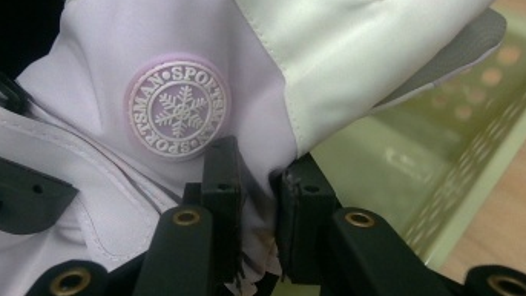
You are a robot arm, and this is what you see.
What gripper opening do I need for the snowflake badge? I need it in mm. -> about 27 millimetres
